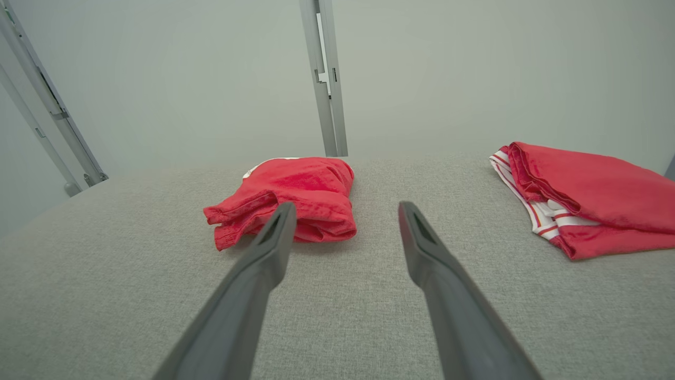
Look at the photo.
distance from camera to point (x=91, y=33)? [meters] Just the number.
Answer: 0.79
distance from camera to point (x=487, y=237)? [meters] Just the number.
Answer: 0.27
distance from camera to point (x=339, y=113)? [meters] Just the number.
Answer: 0.78
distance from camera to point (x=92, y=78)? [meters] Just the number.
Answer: 0.87
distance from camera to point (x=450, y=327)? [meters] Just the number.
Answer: 0.06
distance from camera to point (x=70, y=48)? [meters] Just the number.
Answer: 0.83
